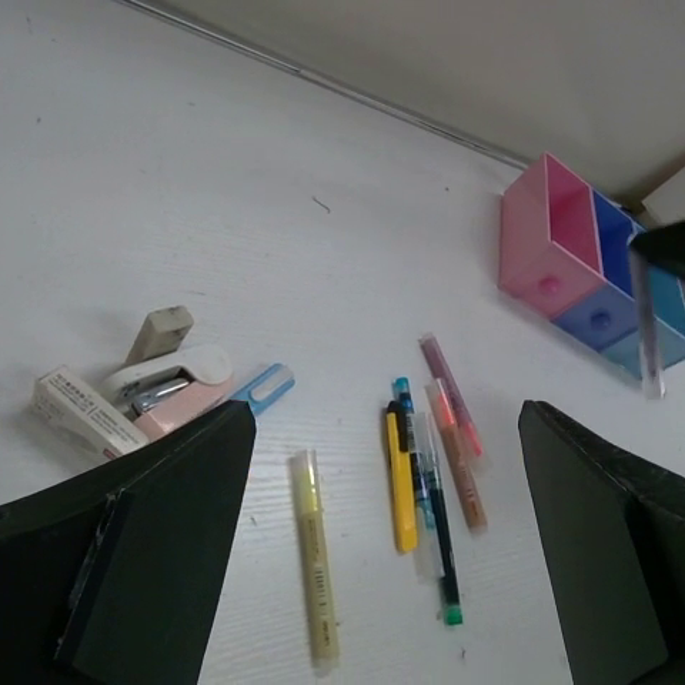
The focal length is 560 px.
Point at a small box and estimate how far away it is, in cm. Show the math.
Location: (76, 411)
Opposite edges: (75, 434), (103, 399)
Size in pixels = √((103 - 75)² + (434 - 399)²) = 45 px
Actual size ≈ 2.0 cm
Distance = focal length · actual size / size in pixels = 560 · 2.0 / 45 = 24.9 cm
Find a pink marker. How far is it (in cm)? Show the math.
Location: (448, 390)
Opposite edges: (425, 337), (480, 457)
Size in pixels = √((480 - 425)² + (457 - 337)²) = 132 px
Actual size ≈ 10.4 cm
Distance = focal length · actual size / size in pixels = 560 · 10.4 / 132 = 44.1 cm
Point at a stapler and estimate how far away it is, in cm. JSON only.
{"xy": [167, 374], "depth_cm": 29.7}
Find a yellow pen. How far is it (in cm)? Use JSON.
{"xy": [400, 487], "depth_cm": 36.5}
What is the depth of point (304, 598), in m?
0.302
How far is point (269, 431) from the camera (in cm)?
33.9
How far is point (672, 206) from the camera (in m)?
0.874
